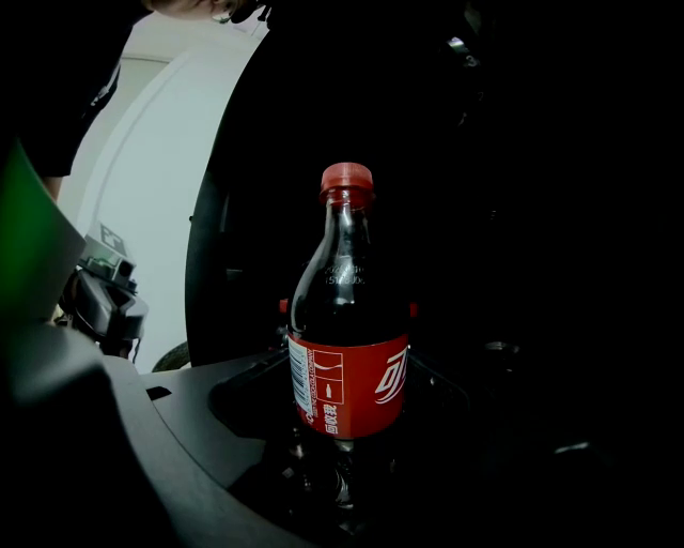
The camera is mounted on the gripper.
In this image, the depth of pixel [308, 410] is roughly 6 cm.
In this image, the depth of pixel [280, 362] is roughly 7 cm.
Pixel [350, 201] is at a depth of 8 cm.
